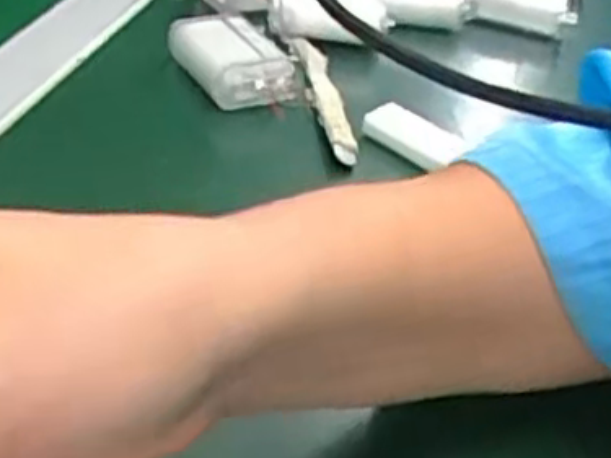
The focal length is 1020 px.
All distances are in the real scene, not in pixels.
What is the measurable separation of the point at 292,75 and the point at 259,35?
2.8cm

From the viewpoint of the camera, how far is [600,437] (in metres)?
0.30

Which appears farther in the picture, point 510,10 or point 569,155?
point 510,10

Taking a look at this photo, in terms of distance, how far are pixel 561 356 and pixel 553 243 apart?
45 mm

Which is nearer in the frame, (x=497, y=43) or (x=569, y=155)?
(x=569, y=155)

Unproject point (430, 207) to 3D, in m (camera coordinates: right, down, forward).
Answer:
(0.032, -0.005, 0.257)

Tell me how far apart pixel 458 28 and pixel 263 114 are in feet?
0.55

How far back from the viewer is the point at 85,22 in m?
0.53

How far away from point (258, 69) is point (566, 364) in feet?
0.72

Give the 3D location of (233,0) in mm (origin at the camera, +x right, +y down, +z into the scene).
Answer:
(-39, -123, 543)

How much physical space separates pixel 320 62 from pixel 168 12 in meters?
0.08

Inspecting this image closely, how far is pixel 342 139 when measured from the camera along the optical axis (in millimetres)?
444

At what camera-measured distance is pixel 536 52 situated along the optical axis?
591 millimetres

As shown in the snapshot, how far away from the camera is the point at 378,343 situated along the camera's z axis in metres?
0.24

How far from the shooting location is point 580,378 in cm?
30.8

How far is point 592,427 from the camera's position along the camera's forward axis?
1.005ft

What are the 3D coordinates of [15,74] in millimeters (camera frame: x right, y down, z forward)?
(-132, -70, 458)

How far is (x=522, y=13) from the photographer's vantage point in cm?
59.0

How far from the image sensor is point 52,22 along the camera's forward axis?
512 mm

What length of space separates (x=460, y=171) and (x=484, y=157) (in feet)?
0.04
